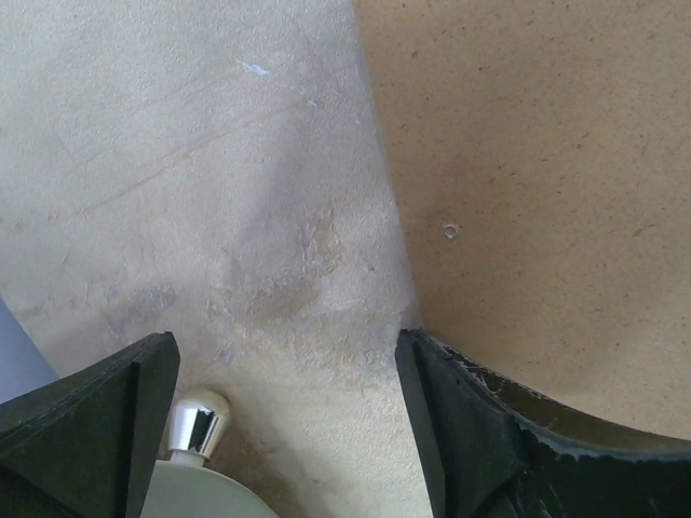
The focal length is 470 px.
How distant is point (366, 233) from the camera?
14.2cm

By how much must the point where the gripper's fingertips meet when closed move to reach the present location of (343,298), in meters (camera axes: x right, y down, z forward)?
(0.017, -0.013, 0.008)

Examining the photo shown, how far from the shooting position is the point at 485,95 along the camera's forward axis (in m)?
0.11

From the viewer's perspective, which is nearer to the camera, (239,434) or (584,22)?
(584,22)

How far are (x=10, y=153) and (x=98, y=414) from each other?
0.15 meters

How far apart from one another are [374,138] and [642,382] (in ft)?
0.33

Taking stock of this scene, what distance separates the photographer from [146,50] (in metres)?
0.14

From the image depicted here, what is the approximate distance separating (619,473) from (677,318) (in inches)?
3.46

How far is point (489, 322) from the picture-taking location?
0.14 m

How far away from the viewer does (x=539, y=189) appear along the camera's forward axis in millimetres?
119

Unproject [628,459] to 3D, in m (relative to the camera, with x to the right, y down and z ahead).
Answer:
(0.030, 0.021, 0.050)

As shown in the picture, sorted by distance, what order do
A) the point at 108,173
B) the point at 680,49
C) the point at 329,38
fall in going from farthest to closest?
the point at 108,173
the point at 329,38
the point at 680,49

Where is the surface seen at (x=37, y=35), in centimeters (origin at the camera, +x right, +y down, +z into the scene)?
(-10.7, -7.8, 15.3)

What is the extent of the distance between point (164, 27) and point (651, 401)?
0.18m

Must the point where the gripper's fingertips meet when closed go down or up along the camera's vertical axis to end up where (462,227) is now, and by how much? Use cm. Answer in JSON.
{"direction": "up", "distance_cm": 3.5}

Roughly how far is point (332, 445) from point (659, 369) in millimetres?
119

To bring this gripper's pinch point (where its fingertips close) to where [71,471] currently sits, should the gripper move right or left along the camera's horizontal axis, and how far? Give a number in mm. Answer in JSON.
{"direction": "left", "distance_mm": 33}

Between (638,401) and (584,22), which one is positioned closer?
(584,22)

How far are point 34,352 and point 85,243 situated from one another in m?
0.11

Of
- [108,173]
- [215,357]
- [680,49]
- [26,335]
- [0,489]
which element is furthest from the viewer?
[26,335]

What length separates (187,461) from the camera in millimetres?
180

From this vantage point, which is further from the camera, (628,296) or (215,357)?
(215,357)

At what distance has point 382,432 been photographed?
0.578 ft

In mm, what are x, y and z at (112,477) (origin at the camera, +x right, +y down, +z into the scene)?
(-51, 48, 97)

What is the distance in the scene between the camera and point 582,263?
0.404 ft

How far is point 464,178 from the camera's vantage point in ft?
0.41

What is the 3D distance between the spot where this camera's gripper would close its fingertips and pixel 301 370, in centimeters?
3.4
